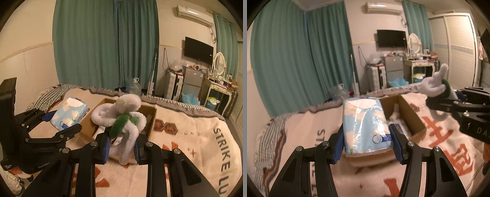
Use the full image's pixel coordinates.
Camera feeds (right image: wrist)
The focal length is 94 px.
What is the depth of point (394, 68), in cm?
170.4
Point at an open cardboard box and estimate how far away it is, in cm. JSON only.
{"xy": [412, 116], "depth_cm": 26.9}
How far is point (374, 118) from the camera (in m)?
0.10
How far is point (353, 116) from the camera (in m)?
0.10
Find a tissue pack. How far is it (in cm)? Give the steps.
Position in the image: (365, 124)
Endpoints: (343, 129), (386, 122)
Size in pixels = √((386 − 343)² + (129 − 122)²) = 44 px
True size ≈ 4.9 cm
Distance from the camera = focal length × true size ÷ size in pixels = 94 × 4.9 ÷ 44 = 10.5 cm
